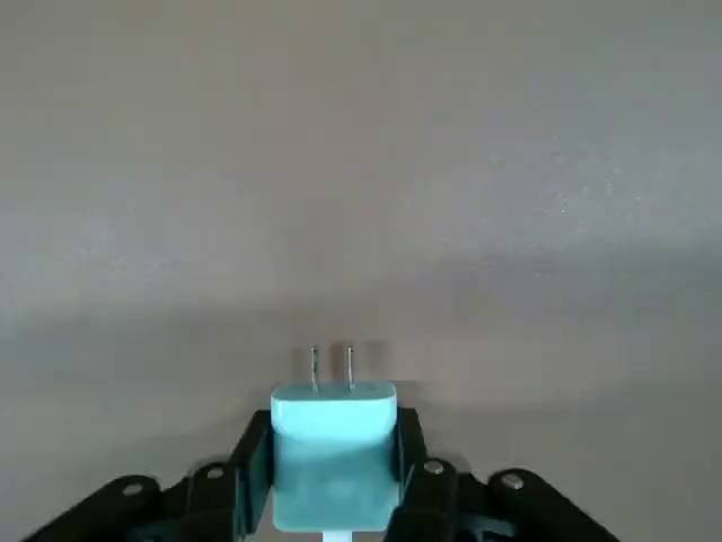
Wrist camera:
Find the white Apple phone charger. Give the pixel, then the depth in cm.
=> [333, 447], 13 cm
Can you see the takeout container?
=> no
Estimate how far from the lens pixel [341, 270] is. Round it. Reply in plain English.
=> Depth: 17 cm.
